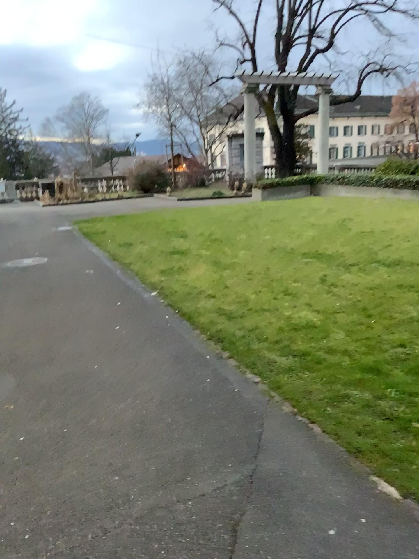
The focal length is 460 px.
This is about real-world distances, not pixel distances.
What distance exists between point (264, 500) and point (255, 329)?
2125 mm

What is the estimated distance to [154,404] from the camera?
298cm

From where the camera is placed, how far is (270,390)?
3.07 metres

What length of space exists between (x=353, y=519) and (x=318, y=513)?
0.47 ft

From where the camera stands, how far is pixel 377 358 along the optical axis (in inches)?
133

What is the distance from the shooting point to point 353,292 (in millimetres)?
4797

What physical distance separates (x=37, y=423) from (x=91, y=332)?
1609 mm

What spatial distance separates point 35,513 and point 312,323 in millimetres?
2715

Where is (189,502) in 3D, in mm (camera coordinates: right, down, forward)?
(-84, 1024, 2080)

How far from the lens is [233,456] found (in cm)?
240

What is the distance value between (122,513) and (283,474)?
77 centimetres

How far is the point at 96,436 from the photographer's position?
2637mm

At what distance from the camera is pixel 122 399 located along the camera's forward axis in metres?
3.05

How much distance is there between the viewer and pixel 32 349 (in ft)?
13.2

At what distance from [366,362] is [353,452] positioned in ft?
3.51

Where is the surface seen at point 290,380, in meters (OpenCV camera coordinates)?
(0.56, 0.73, 3.20)

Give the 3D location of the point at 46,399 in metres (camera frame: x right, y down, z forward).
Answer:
(-1.09, 0.84, 3.10)

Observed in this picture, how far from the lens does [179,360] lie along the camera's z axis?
144 inches
